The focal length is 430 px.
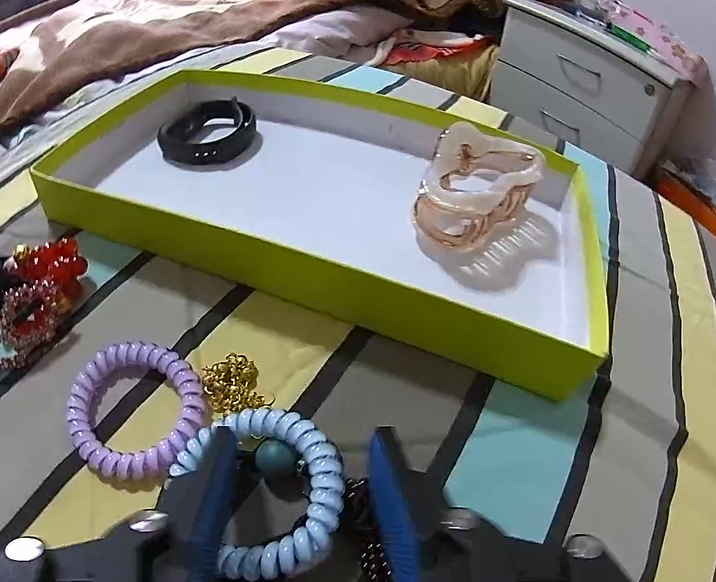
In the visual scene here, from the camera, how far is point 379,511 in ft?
0.334

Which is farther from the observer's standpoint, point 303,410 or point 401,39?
point 401,39

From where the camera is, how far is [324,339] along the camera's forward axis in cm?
16.1

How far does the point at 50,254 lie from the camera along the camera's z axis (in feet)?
0.500

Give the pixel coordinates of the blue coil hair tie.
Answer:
(275, 492)

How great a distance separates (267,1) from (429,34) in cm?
36.6

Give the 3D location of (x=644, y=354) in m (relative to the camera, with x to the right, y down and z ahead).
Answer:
(0.150, 0.028, 0.181)

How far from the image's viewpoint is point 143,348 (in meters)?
0.142

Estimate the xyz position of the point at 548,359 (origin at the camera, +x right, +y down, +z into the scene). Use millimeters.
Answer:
(69, 23, 141)

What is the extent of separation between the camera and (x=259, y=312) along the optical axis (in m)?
0.166

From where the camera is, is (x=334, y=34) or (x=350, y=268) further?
(x=334, y=34)

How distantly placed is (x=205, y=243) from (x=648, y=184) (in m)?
1.133

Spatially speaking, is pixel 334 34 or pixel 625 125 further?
pixel 625 125

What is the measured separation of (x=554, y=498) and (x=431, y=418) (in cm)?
5.7

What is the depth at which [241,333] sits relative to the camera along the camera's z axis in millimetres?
158

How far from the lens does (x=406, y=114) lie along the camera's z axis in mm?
249

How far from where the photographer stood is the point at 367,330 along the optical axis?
0.167 metres

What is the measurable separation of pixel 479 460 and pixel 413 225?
11.9cm
